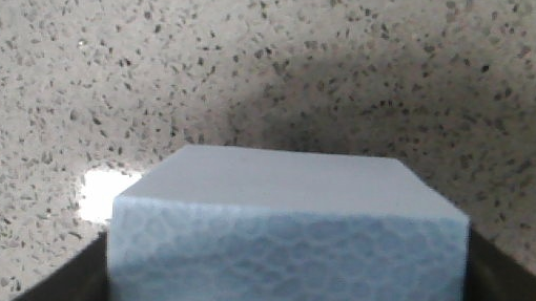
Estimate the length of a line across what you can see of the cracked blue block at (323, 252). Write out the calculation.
Actual span ≈ 5.9 cm
Edge pixels: (108, 252), (466, 252)
Span in the image = 466 − 108 = 358 px
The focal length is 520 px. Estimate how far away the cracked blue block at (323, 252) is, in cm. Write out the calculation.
Distance = focal length × actual span / span in the image = 520 × 5.9 / 358 = 8.6 cm
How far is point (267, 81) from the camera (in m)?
0.160
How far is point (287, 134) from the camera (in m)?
0.161
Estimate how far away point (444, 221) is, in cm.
8.7
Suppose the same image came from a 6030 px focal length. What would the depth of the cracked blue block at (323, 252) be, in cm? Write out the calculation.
Distance = focal length × actual span / span in the image = 6030 × 5.9 / 358 = 99.4 cm
